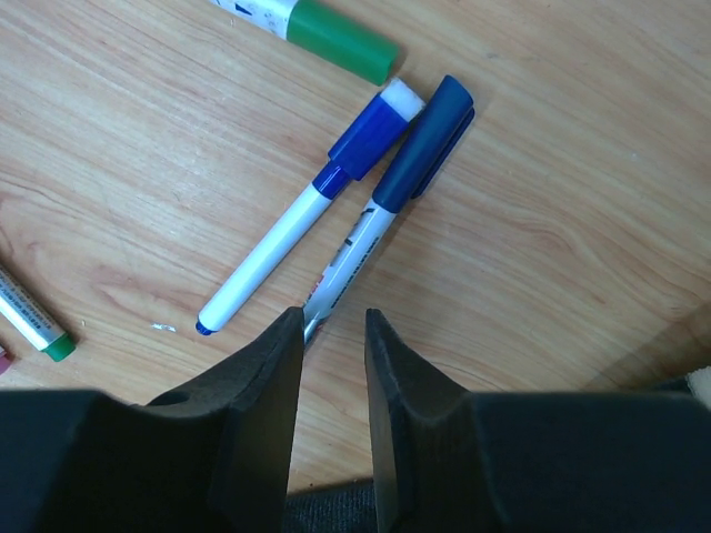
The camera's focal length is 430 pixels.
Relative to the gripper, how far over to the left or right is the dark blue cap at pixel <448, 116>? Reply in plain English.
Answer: From here, 3.4 cm right.
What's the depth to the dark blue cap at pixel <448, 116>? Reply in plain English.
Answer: It's 12.4 cm away.
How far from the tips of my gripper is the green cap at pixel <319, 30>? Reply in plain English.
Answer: The fingertips are 8.9 cm from the green cap at pixel <319, 30>.
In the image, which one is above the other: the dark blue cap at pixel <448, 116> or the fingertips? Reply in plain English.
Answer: In the image, the dark blue cap at pixel <448, 116> is above the fingertips.
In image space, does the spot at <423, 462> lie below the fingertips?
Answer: Yes.
